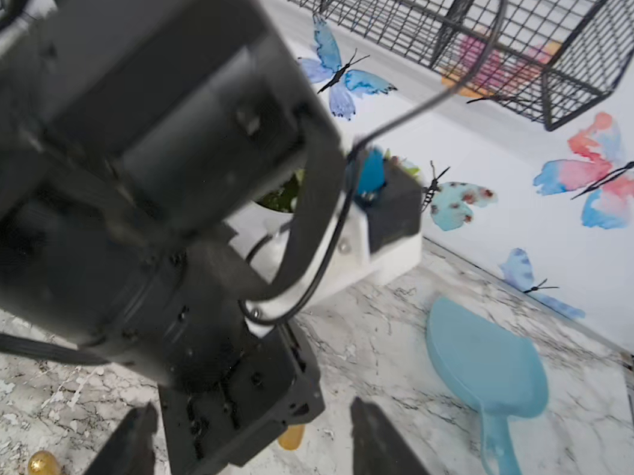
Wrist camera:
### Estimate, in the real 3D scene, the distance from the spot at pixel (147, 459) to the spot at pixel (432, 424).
I'd say 44.2 cm.

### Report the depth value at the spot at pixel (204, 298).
14.1 cm, roughly.

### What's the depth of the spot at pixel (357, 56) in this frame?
52.9 cm, roughly.

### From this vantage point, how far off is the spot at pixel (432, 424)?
Approximately 47.8 cm.

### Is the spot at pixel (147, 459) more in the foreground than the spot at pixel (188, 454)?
Yep

